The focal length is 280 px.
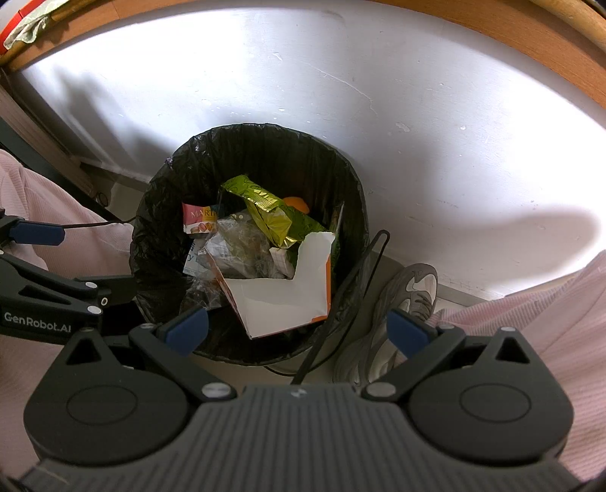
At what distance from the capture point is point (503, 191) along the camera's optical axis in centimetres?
24.3

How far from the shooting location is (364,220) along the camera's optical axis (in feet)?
0.908

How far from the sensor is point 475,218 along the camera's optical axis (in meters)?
0.301

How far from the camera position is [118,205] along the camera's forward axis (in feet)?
2.403

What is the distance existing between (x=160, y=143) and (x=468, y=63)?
1.604 feet

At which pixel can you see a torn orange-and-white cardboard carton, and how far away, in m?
[280,299], 0.255 m

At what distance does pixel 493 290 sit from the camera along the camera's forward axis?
424 millimetres

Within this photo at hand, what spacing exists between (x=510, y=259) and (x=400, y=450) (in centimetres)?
41.7

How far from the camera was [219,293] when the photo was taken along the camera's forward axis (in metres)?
0.302

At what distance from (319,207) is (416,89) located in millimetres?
192

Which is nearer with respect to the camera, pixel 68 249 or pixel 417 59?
pixel 417 59

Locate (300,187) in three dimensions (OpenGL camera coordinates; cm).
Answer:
(0.0, 6.9, -35.6)

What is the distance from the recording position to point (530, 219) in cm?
25.2

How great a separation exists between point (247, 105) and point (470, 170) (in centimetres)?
25.6

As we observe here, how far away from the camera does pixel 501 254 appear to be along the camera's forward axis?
1.096 ft

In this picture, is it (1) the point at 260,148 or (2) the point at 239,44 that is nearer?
(2) the point at 239,44

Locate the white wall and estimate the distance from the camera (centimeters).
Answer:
(379, 95), 21.9 centimeters

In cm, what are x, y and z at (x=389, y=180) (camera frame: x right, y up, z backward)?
(10.5, 7.3, -31.8)

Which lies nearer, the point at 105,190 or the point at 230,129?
the point at 230,129
